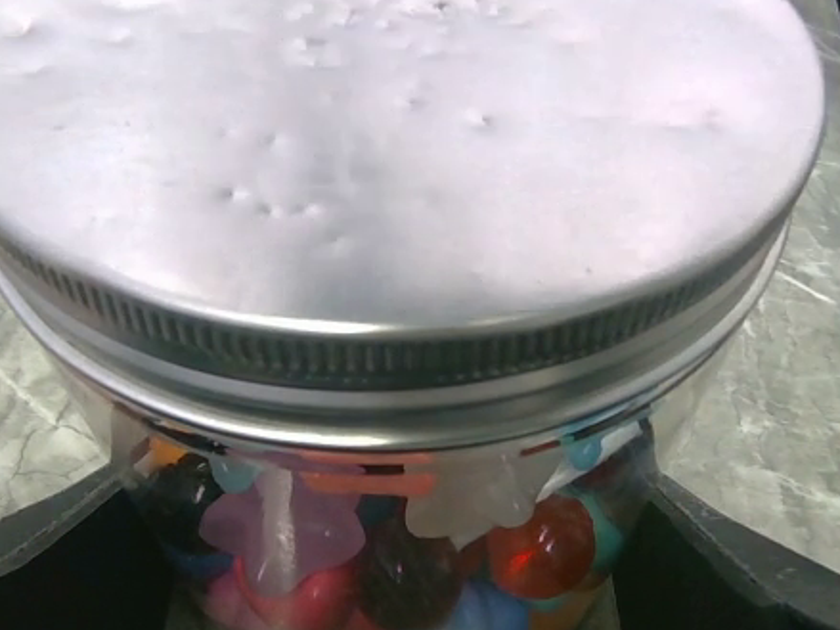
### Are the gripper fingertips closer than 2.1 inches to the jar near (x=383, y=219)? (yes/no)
No

